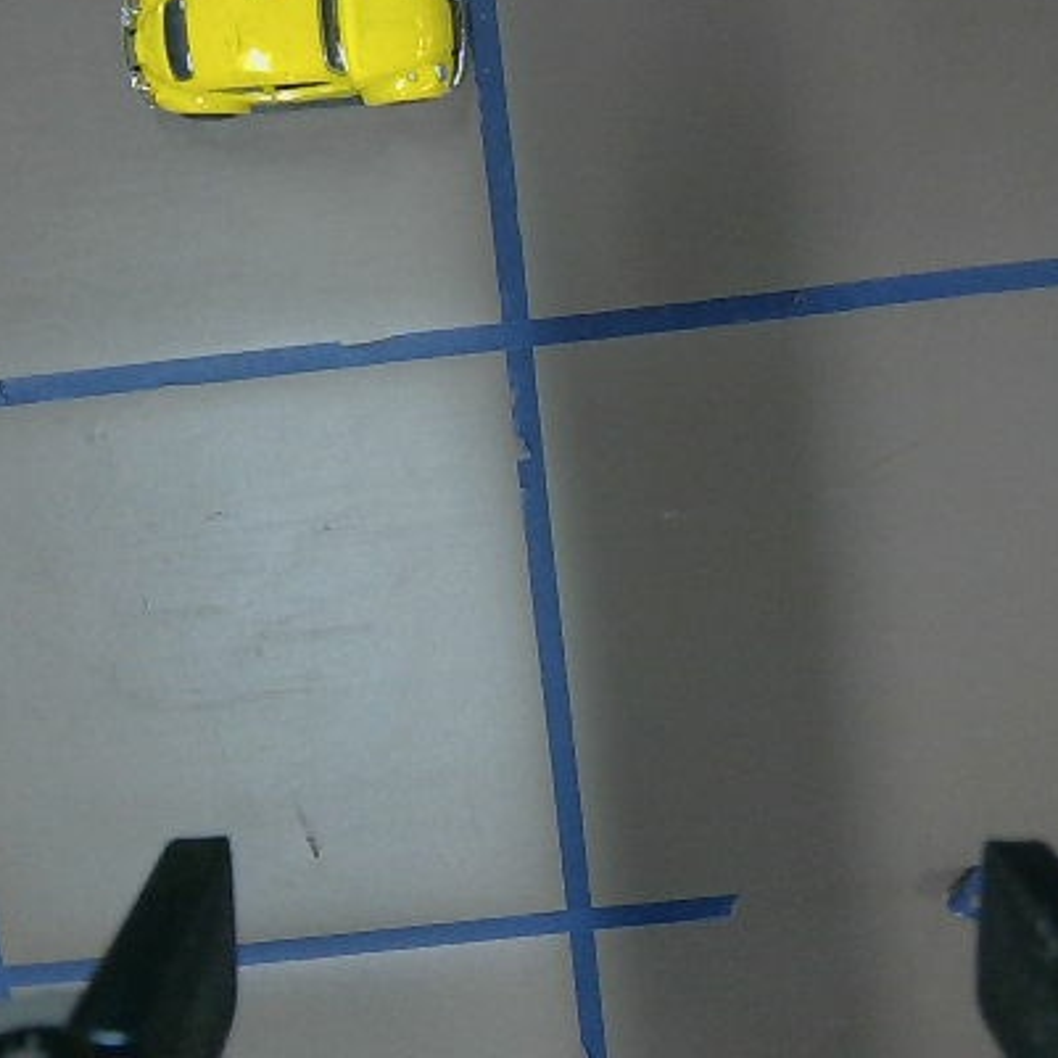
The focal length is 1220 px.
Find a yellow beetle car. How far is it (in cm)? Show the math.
Location: (222, 40)
Endpoints: (125, 51), (464, 21)
Apparent span = √((464 - 125)² + (51 - 21)²) = 340 px
Actual span ≈ 11.4 cm
Distance from the camera = focal length × actual span / apparent span = 1220 × 11.4 / 340 = 40.9 cm
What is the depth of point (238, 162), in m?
0.435
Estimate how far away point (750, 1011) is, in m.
0.509
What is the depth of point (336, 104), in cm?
43.0
